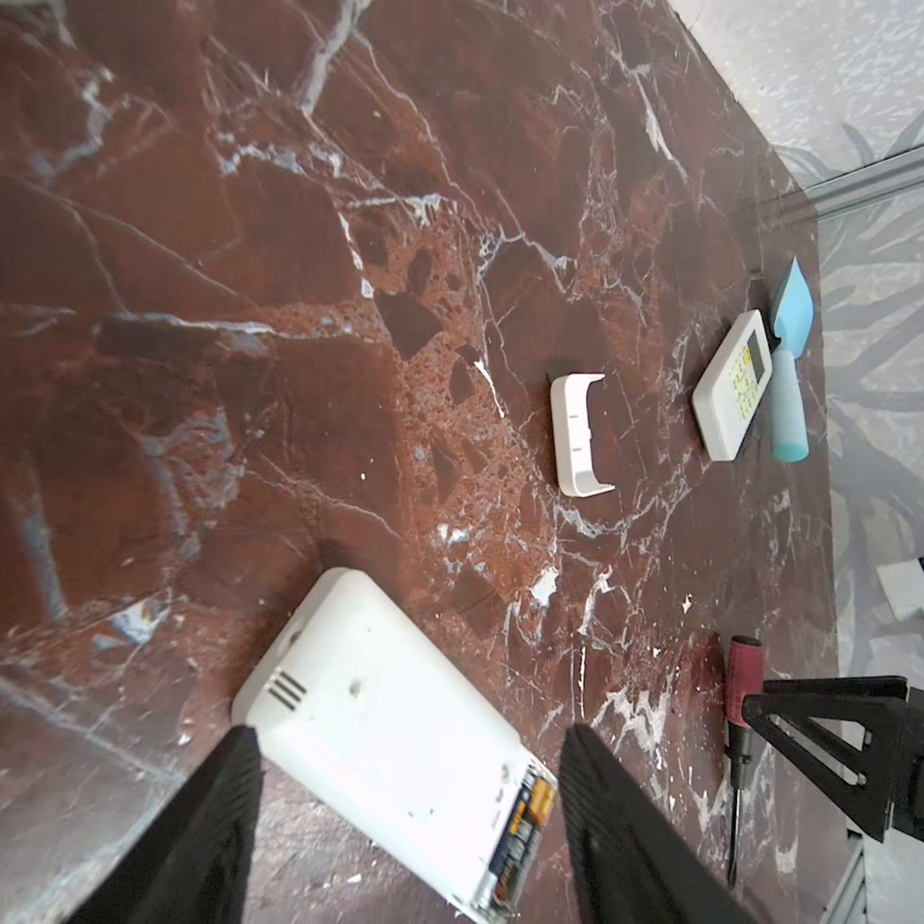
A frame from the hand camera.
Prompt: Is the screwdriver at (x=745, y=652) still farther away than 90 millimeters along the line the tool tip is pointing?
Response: Yes.

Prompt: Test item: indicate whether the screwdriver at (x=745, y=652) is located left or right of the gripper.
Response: right

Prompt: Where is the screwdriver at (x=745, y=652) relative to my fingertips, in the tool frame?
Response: Right by 237 millimeters, down by 187 millimeters, forward by 203 millimeters.

